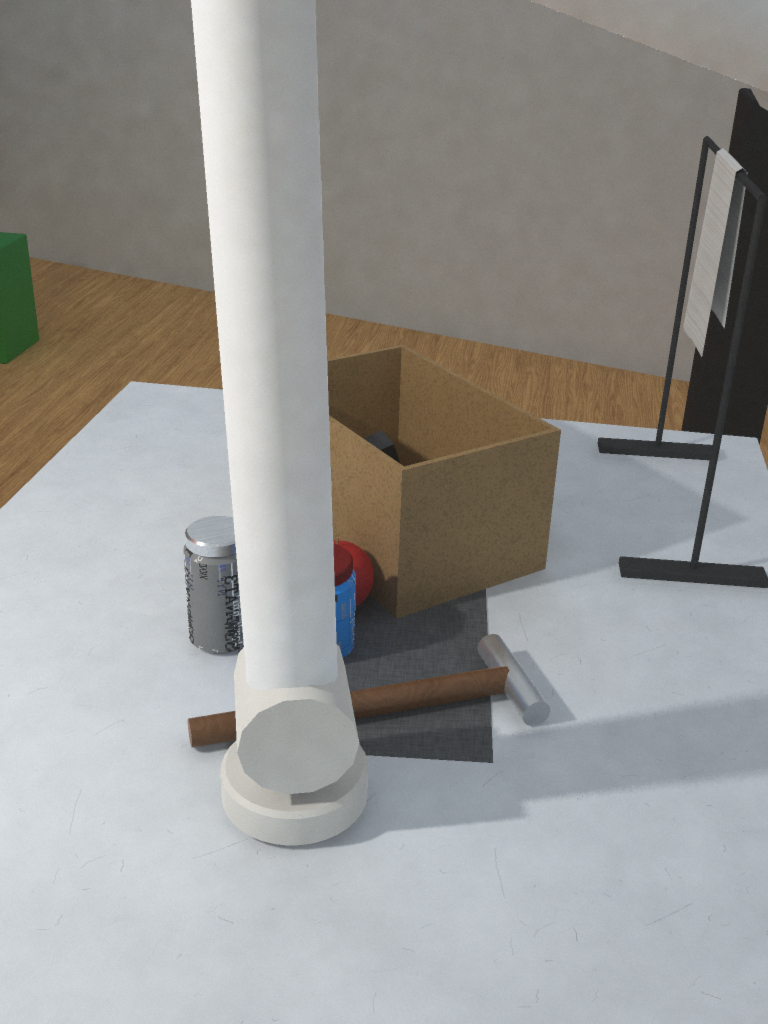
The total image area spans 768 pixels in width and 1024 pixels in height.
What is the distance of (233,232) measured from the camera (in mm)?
657

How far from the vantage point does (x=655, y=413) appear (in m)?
3.395

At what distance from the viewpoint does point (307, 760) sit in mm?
827

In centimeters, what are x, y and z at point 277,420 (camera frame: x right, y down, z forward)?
(-6.8, -5.9, 71.1)

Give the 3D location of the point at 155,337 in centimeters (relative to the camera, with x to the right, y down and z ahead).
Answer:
(-80.1, -61.2, 387.6)

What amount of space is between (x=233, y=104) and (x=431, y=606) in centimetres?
64.7

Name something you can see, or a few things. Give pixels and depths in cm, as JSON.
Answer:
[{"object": "jar", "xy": [213, 585], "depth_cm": 103.5}]

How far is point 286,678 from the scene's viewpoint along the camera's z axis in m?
0.807

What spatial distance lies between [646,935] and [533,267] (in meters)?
3.158

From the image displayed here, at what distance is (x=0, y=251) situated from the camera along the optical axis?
137.01 inches

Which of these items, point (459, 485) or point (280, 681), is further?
point (459, 485)

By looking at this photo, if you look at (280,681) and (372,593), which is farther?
(372,593)

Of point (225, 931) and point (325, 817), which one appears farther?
point (325, 817)

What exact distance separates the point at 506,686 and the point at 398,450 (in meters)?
0.493

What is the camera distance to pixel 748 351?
7.242ft

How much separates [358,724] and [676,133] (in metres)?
2.855

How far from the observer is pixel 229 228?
0.657 metres

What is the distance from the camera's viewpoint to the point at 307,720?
31.86 inches
